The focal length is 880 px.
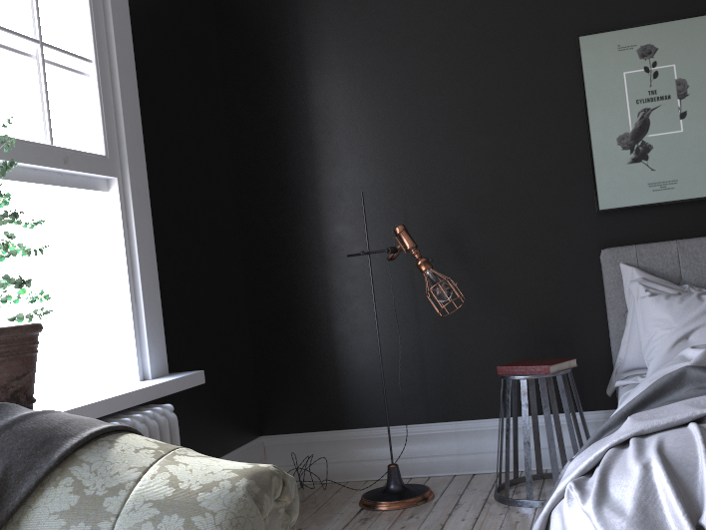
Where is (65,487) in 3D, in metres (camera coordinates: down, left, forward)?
(0.42, 0.54, 1.69)

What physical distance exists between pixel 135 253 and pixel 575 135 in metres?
2.69

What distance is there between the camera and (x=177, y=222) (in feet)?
16.8

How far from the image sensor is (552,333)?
5362 millimetres

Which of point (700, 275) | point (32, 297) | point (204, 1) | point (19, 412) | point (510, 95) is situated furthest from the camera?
point (204, 1)

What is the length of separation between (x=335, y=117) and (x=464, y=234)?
3.72 ft

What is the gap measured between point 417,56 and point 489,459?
8.41 ft

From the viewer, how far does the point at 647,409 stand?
10.5 ft

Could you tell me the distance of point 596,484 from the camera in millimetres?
2797

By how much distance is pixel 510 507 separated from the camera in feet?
15.1

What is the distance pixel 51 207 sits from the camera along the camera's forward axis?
4.54 meters

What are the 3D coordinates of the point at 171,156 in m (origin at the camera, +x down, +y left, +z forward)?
(-0.62, 1.04, 5.13)

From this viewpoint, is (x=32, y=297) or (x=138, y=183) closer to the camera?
(x=32, y=297)

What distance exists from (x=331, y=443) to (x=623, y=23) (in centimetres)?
319

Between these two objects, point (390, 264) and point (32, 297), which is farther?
point (390, 264)

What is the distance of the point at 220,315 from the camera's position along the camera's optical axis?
18.1ft

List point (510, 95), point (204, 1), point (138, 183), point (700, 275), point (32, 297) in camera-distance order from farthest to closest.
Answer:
point (204, 1) > point (510, 95) > point (700, 275) > point (138, 183) > point (32, 297)

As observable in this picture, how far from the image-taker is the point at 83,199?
4.49 meters

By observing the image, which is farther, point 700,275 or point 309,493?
point 309,493

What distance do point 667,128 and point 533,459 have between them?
2145mm

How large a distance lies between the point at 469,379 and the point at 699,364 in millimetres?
2071

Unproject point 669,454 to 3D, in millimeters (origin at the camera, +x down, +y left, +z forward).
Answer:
(599, -1000, 2747)

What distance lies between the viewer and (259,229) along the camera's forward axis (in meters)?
5.89
